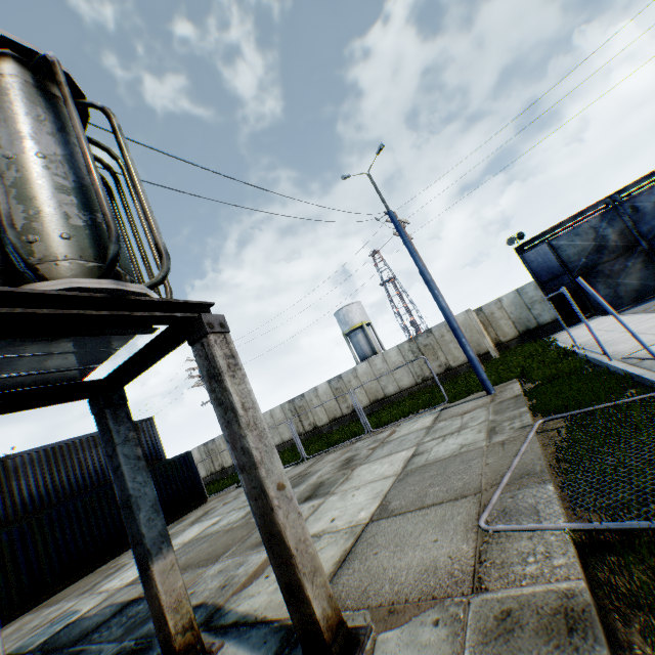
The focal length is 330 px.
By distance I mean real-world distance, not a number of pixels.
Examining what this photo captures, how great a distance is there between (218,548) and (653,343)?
39.1ft

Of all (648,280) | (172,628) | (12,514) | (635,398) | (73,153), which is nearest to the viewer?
(73,153)

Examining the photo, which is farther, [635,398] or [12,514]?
[12,514]

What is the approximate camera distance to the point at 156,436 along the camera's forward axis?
20.4m

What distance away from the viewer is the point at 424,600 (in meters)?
3.16

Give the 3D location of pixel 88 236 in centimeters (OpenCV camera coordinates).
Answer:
(-214, -81, 293)

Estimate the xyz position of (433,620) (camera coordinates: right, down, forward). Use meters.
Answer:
(0.93, 2.56, 2.86)

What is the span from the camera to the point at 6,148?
2.85 meters

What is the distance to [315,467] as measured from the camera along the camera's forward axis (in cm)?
1316

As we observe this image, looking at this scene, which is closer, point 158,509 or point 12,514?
point 158,509

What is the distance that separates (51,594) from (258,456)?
1554 cm

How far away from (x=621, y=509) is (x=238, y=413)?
4.07 metres

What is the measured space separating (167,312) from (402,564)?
3.94 m

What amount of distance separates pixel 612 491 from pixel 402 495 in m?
3.31

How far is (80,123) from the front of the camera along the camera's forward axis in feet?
9.72

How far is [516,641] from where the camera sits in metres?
2.34

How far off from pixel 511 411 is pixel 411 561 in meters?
5.51

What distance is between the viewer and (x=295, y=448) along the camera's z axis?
72.8 ft

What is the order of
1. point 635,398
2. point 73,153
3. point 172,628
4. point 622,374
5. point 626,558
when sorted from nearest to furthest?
1. point 626,558
2. point 73,153
3. point 172,628
4. point 635,398
5. point 622,374

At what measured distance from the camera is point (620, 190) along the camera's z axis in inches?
772

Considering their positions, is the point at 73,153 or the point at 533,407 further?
the point at 533,407

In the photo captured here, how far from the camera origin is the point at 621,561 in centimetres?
262

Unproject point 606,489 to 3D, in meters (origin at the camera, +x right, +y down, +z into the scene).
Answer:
(2.99, 1.74, 3.51)
